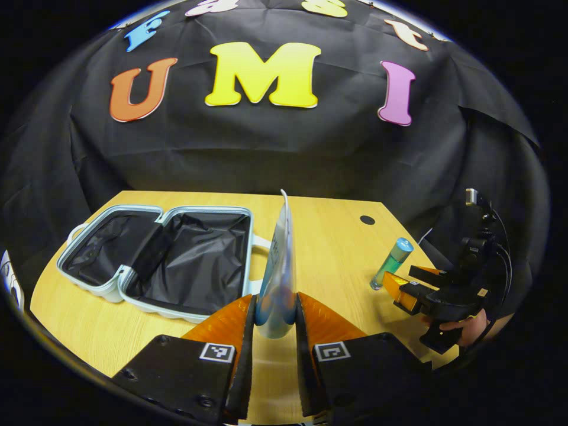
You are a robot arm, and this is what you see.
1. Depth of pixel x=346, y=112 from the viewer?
Looks like 49.4 cm.
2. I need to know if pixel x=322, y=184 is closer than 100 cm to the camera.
Yes
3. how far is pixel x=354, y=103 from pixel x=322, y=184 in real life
That's roughly 34.2 cm.
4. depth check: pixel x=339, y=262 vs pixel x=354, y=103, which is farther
It's pixel x=354, y=103.
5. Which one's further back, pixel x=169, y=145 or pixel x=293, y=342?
Pixel x=169, y=145 is the farther one.
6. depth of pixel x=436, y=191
Depth: 61.2 cm.
